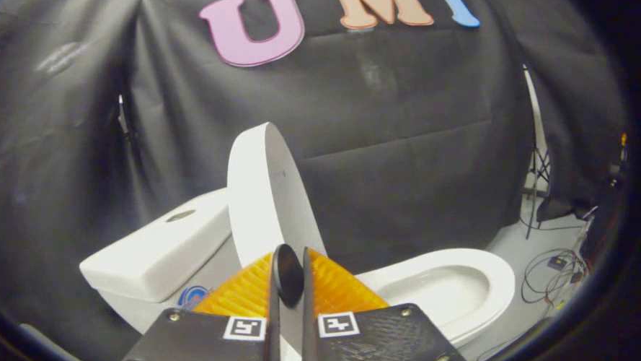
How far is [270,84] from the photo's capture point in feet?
1.934

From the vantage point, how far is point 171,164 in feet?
1.803

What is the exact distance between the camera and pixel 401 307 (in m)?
0.080

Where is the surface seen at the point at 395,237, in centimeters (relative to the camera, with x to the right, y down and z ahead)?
(25.3, 22.0, 74.2)

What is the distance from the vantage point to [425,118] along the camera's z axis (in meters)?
0.642

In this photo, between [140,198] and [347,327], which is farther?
[140,198]

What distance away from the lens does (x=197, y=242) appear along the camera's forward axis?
206 millimetres

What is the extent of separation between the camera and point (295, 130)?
2.056 feet

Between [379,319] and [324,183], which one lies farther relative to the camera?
[324,183]

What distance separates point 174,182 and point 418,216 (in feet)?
2.449

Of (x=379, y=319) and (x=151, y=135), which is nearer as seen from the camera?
(x=379, y=319)

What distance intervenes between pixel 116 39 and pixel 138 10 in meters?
0.185

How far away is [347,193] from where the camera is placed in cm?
68.3

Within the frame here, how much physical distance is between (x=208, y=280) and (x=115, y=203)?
1.531 ft

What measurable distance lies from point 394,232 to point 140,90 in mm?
932

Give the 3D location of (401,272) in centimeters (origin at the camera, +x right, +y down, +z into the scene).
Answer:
(19.3, 24.5, 49.1)

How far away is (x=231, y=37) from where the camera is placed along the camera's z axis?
0.535 meters

